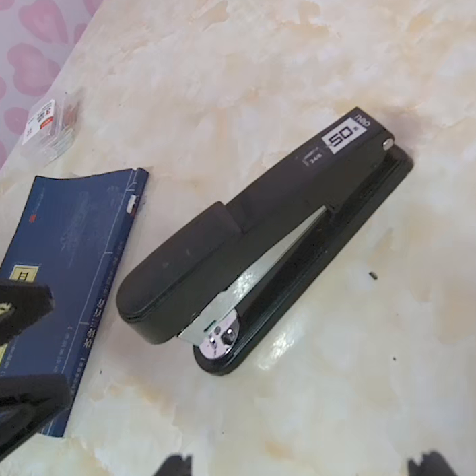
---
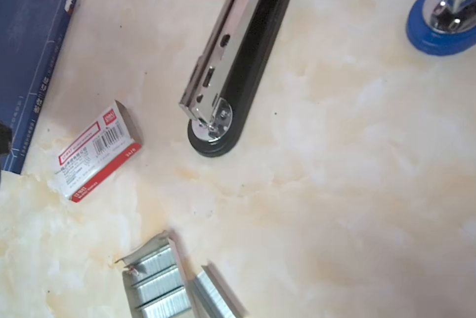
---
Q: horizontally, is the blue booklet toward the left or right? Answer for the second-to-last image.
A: left
